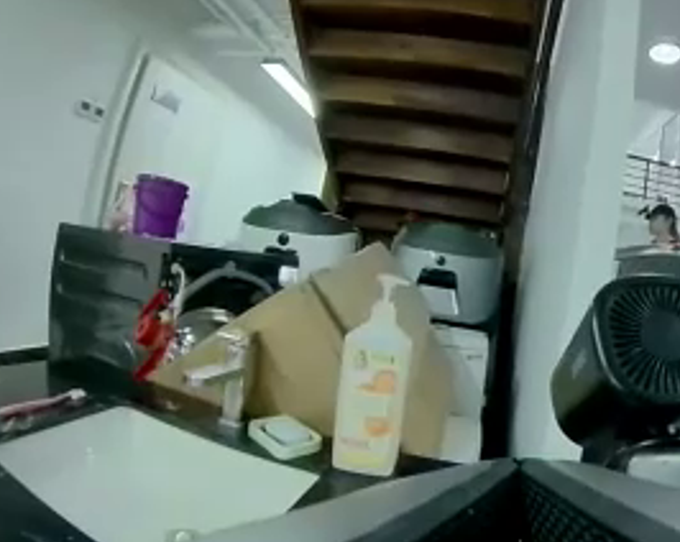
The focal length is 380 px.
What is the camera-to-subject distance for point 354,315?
2.225ft

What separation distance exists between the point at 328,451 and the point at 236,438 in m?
0.164

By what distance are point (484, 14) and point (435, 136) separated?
2.756ft

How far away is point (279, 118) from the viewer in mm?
4226

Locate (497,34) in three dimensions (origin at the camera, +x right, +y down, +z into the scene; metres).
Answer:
(0.670, -1.197, 1.642)

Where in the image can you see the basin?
[126,474]

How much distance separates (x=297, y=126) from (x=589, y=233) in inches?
164.73

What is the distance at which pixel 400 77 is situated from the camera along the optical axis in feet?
6.989

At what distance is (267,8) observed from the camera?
8.612ft

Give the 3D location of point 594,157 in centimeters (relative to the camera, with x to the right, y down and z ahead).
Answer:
(57.1, -28.5, 74.8)

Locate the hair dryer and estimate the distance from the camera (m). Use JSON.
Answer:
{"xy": [655, 364], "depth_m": 0.113}

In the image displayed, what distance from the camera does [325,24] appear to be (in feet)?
6.727

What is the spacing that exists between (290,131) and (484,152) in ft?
9.085

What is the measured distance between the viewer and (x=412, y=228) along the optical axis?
182.0cm

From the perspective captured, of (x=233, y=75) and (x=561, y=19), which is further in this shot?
(x=233, y=75)

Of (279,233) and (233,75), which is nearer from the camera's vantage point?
(279,233)

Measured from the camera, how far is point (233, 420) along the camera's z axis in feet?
2.435

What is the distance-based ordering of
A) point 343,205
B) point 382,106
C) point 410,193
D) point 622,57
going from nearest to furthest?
point 622,57 < point 382,106 < point 410,193 < point 343,205

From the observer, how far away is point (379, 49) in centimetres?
195.1
